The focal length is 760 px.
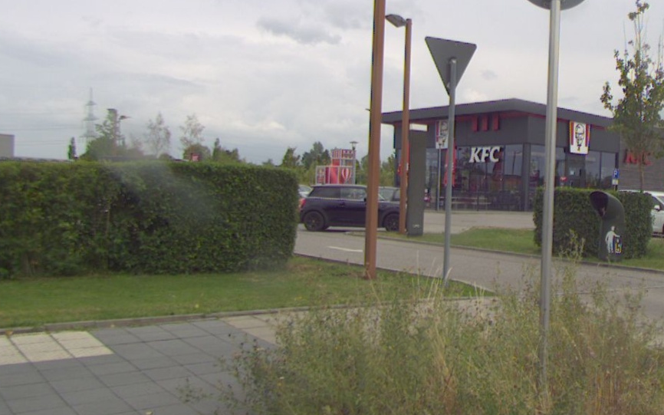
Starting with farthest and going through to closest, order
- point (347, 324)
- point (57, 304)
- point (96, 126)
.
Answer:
point (96, 126) → point (57, 304) → point (347, 324)

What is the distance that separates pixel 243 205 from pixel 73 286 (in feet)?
9.00

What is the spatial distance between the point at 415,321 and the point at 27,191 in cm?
543

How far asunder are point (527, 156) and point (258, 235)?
36.2m

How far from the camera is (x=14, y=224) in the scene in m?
10.3

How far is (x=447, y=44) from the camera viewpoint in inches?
400

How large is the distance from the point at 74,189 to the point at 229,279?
2.27 meters

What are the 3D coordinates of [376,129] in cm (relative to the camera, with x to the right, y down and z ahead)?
(70, -113, 1141)

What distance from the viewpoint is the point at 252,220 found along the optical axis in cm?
1137

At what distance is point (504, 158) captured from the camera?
4675 centimetres

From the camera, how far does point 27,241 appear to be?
33.6 feet

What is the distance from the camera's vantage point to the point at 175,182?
10757mm

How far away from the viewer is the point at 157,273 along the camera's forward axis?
10.8m

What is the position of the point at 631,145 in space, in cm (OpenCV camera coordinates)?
(687, -138, 1665)

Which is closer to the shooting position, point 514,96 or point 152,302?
point 152,302

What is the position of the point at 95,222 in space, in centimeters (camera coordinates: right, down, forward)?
(-309, 19, 1085)

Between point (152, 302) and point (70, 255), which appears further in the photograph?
point (70, 255)

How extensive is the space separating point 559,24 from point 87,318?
196 inches

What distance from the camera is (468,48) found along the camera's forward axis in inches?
406

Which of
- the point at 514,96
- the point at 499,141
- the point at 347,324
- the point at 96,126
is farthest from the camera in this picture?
the point at 96,126

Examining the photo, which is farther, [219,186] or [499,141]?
[499,141]

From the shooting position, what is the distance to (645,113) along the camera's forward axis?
55.0 ft

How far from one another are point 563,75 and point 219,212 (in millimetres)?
7480
